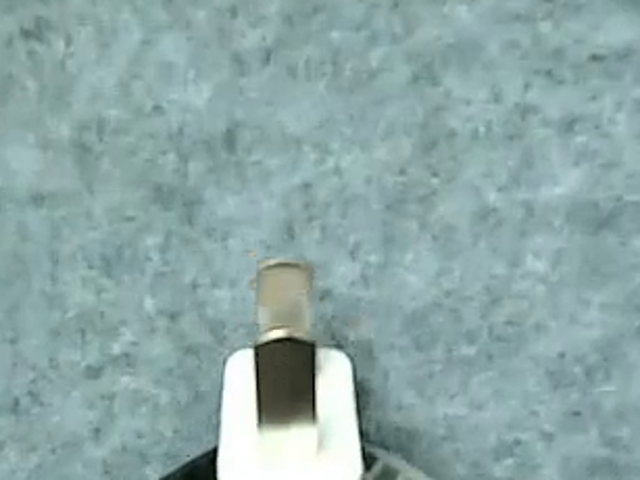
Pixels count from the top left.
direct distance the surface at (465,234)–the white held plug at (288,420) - 2.9 centimetres.
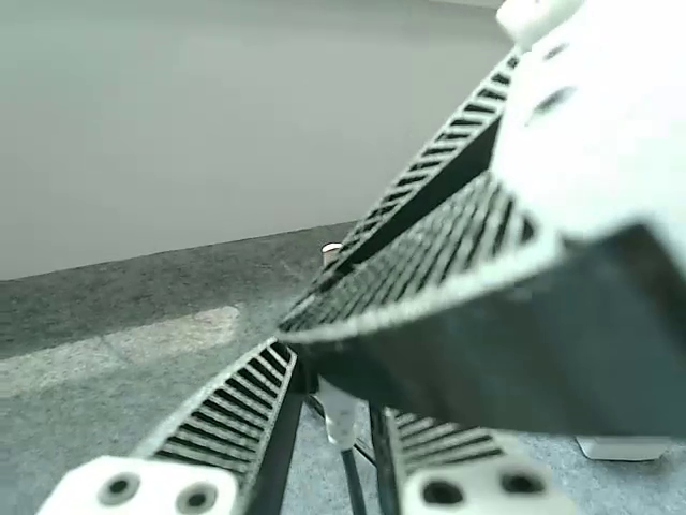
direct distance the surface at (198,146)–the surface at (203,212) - 6.3 centimetres.
